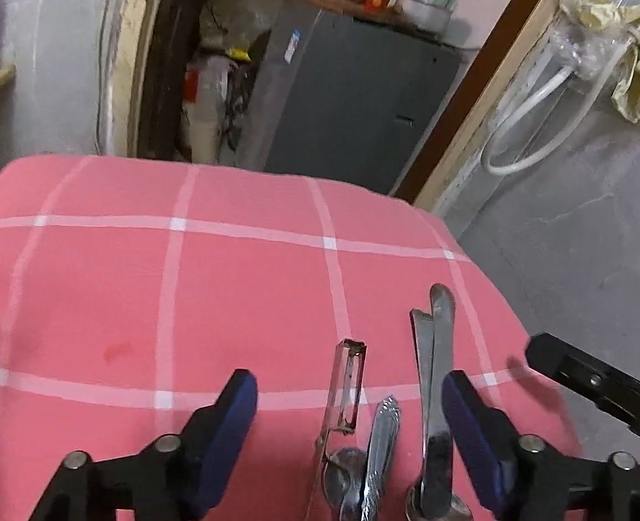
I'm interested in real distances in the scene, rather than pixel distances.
[request] how far away is pixel (387,70) from pixel (537,32)
Tell me briefly.
[reply] Roughly 46.9 cm.
[request] I want to know how far pixel (512,478) is from the camera. Answer in a sentence.
[reply] That's 5.9 cm.
[request] Find the depth of pixel (149,375). Tell me briefly.
[reply] Maybe 14.9 cm.
[request] How distant is pixel (149,375) from pixel (462,410)? Tell me briefly.
[reply] approx 14.2 cm
